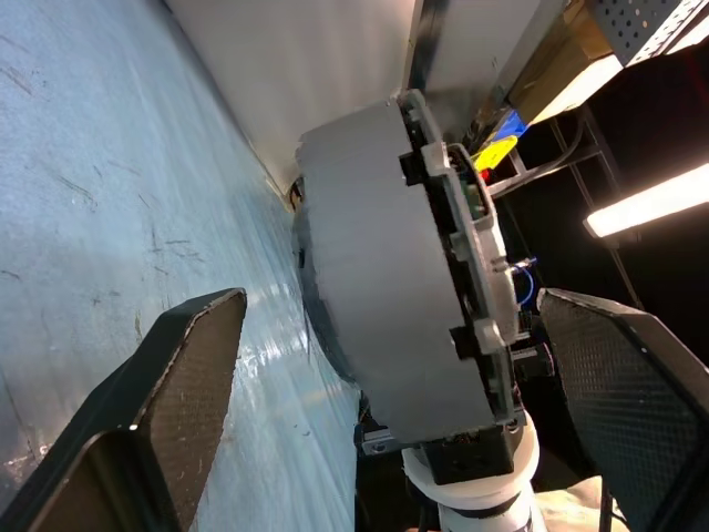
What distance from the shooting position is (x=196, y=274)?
0.890 ft

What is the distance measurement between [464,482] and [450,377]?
123 millimetres

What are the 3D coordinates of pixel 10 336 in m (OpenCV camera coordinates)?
(-0.092, 0.018, 0.114)

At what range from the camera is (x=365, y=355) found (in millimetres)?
90

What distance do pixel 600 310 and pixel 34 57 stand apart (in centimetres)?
23.4

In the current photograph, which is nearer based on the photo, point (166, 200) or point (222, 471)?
point (222, 471)

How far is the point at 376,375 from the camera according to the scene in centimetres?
9.1

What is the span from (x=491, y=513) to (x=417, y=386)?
0.497 feet

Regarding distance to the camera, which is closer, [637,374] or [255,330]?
[637,374]

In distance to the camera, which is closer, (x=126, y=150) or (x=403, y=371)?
(x=403, y=371)

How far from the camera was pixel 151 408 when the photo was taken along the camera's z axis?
60 mm

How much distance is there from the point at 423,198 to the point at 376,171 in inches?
0.51

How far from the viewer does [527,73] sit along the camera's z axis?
69.9cm

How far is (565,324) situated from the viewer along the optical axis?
0.090m

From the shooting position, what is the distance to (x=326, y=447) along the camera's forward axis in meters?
0.424

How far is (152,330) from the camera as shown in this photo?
0.073 metres

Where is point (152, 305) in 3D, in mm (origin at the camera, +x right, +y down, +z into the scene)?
(-93, 16, 198)

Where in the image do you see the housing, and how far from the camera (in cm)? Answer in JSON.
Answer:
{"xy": [387, 298], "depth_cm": 8.7}
